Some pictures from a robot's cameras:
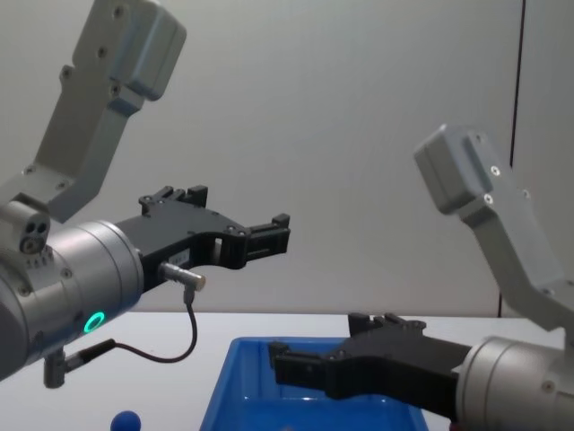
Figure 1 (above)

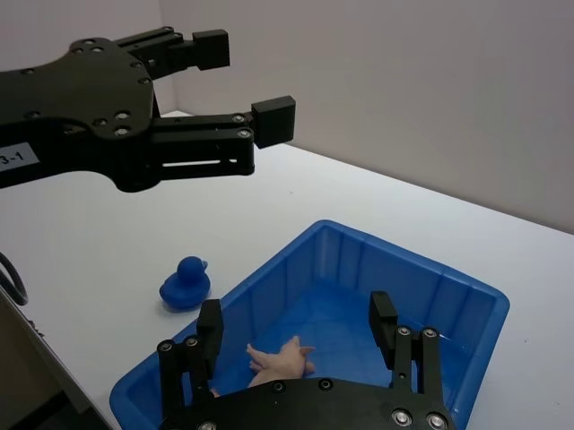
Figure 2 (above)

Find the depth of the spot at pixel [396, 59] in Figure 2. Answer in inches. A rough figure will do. around 19 in
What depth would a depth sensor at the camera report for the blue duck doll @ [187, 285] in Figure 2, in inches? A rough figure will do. around 14 in
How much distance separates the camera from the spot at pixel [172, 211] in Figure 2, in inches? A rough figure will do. around 20 in
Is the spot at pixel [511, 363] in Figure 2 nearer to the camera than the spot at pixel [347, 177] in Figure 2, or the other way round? the spot at pixel [511, 363] in Figure 2
